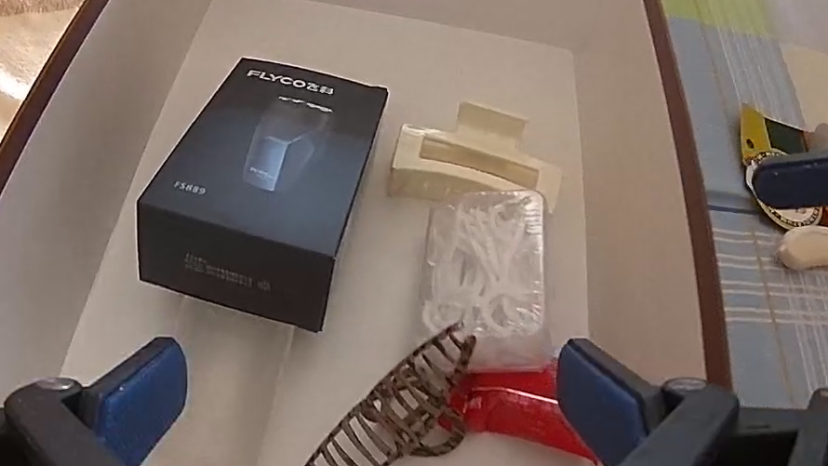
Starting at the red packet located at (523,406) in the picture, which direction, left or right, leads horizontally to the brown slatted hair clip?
left
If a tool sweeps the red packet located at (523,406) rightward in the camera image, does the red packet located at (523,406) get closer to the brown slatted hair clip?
no
